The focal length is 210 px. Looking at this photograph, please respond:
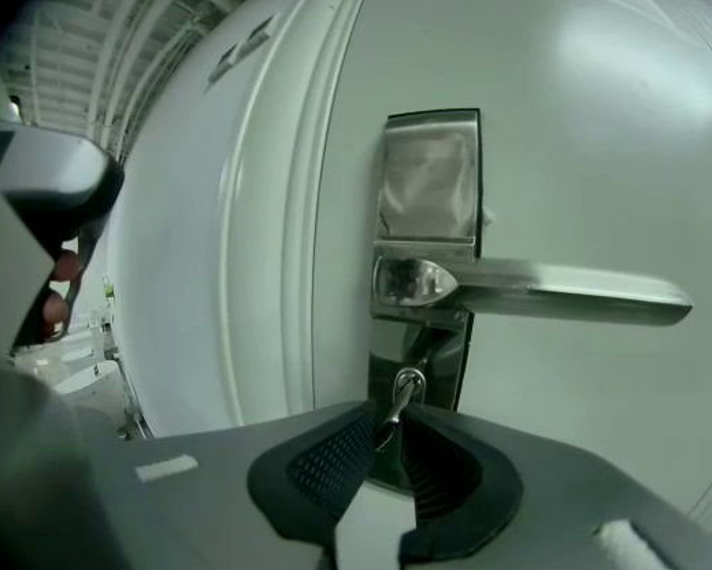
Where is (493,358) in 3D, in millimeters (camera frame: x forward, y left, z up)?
(109, -87, -46)

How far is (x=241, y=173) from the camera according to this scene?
188 millimetres

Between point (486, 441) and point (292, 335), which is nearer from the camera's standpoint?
point (486, 441)

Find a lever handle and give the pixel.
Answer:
[566, 291]

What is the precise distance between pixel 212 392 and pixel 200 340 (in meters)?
0.08

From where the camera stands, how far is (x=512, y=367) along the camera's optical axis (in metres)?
0.10

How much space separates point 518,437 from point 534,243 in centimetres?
10.5

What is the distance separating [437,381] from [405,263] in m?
0.08

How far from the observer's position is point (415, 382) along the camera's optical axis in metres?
0.12

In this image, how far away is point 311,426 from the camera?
2.85 inches

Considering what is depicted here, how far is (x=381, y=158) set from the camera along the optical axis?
0.466ft

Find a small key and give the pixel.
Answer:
(401, 391)

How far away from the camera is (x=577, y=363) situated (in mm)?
80

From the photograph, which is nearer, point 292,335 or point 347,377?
point 347,377

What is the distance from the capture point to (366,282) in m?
0.15

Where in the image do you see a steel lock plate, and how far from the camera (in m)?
[427, 182], 0.117 m

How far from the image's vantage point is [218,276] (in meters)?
0.20

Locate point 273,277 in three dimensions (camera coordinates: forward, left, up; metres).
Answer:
(0.183, 0.074, 0.007)

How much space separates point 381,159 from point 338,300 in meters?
0.11

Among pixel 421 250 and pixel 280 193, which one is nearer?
pixel 421 250
